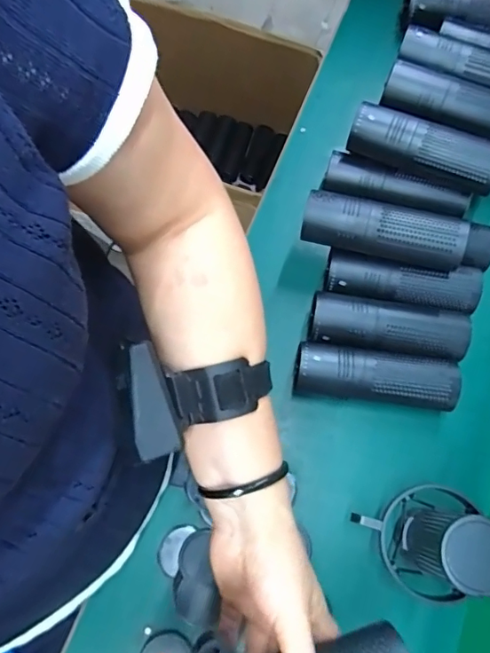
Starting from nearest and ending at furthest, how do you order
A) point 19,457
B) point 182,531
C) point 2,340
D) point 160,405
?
point 2,340
point 19,457
point 160,405
point 182,531

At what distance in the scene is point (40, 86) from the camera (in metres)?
0.19

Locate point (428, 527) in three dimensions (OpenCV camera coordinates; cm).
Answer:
(17.0, 18.7, 47.1)

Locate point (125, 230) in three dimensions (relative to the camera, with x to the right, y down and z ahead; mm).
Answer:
(-69, -56, 293)

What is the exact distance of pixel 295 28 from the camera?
1727 mm

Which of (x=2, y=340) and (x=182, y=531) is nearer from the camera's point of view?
(x=2, y=340)

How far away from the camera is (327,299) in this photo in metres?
0.54

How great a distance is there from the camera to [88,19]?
196 millimetres

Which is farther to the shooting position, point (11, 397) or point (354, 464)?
point (354, 464)

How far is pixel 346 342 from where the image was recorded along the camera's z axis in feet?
1.75

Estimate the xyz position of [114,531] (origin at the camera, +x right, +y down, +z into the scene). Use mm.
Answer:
(-96, 150, 371)

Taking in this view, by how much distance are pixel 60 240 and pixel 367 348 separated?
39.9cm

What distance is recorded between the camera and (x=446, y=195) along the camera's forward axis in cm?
57.7

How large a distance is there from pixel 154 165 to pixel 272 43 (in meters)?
1.05

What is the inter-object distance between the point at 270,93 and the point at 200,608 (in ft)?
3.91

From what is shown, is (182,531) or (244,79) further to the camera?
(244,79)

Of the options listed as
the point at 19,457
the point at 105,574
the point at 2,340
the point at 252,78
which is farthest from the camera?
the point at 252,78

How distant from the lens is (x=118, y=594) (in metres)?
0.50

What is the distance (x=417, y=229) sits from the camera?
50.7 cm

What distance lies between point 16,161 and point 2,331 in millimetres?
59

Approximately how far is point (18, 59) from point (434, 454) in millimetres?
505

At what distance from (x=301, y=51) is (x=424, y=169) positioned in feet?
2.37

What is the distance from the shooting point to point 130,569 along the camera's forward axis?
19.84 inches
